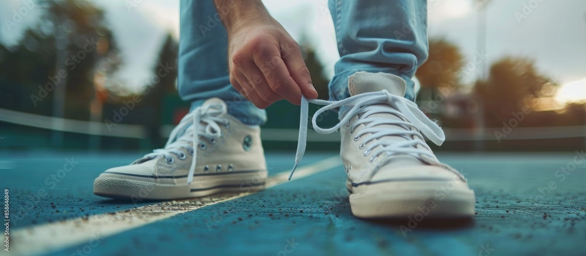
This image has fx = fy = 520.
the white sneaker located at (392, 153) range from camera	50 centimetres
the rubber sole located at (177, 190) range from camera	65 centimetres
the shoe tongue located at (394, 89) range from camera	59 centimetres
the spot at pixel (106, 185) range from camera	61 centimetres
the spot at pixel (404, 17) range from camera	60 centimetres
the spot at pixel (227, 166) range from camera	73 centimetres
